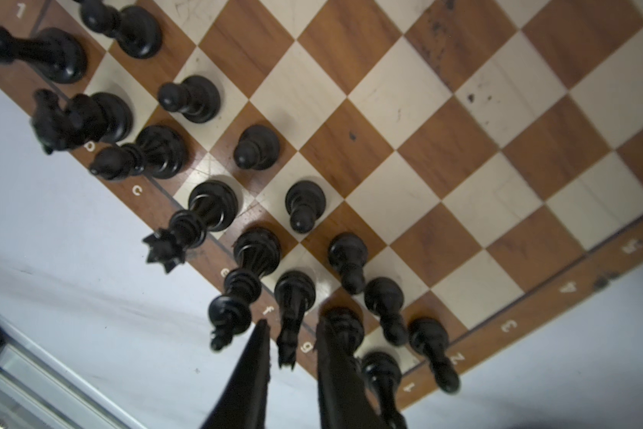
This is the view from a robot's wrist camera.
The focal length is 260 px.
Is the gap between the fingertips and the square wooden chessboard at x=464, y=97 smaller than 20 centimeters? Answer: Yep.
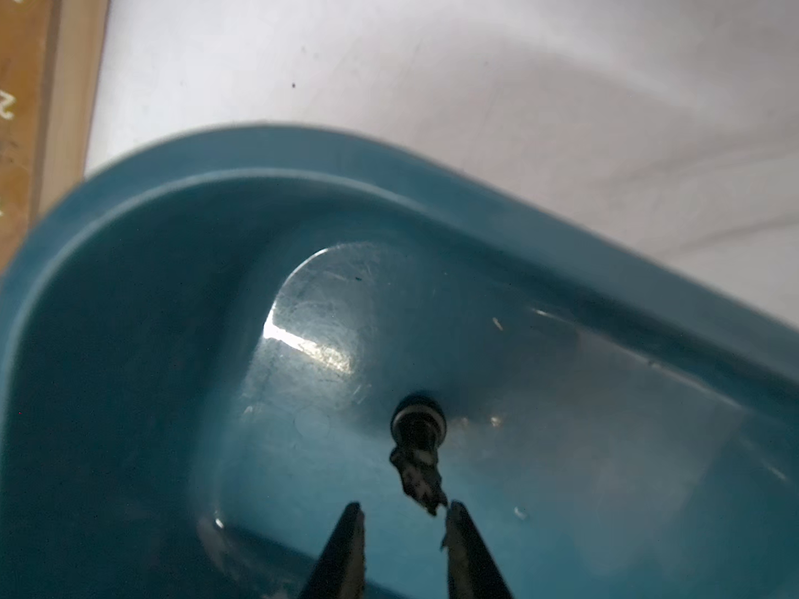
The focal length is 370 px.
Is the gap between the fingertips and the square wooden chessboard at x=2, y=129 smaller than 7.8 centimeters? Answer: Nope.
